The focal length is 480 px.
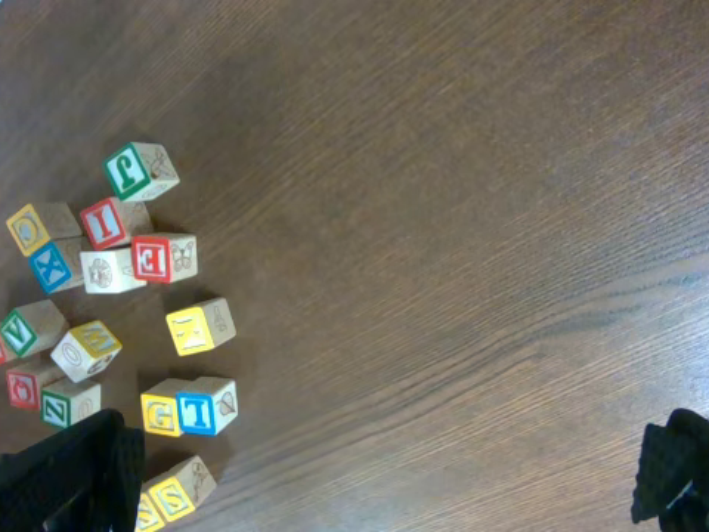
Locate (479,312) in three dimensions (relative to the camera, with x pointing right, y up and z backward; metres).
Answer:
(0.079, -0.029, -0.301)

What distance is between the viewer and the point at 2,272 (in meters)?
0.41

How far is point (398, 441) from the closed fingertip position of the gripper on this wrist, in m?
0.26

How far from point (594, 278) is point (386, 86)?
170 millimetres

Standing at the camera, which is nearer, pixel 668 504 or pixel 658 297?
pixel 668 504

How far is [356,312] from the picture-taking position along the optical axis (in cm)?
32.5

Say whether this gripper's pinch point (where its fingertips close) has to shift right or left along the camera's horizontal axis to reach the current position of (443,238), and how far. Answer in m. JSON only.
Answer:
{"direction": "right", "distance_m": 0.054}

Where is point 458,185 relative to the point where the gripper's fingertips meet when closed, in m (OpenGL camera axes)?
(0.062, 0.084, -0.196)

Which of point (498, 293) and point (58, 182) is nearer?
point (498, 293)

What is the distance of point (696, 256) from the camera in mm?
260

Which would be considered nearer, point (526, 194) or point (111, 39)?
point (526, 194)

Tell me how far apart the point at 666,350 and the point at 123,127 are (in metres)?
0.39

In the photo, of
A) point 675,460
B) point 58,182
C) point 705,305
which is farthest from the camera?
point 58,182

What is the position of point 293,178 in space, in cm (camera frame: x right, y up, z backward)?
(-4.1, 5.9, -32.2)

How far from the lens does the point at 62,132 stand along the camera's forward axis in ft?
1.21

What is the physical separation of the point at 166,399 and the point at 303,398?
0.10 metres

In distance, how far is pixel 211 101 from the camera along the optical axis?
0.33m

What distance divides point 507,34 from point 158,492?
0.40 m

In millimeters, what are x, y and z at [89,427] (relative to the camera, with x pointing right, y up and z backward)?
(-43, -27, -79)

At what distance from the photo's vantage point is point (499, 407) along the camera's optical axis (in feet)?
1.01

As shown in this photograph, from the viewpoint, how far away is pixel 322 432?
0.35 metres

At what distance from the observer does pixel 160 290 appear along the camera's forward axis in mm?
368

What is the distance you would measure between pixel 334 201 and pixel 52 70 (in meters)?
0.24

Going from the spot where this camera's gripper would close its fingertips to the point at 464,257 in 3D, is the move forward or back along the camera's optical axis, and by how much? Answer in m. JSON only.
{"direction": "forward", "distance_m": 0.203}

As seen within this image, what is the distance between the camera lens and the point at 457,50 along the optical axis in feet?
0.91

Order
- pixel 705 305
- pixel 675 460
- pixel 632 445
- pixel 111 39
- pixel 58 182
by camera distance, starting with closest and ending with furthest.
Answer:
pixel 675 460
pixel 705 305
pixel 632 445
pixel 111 39
pixel 58 182

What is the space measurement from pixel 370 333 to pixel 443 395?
6.4cm
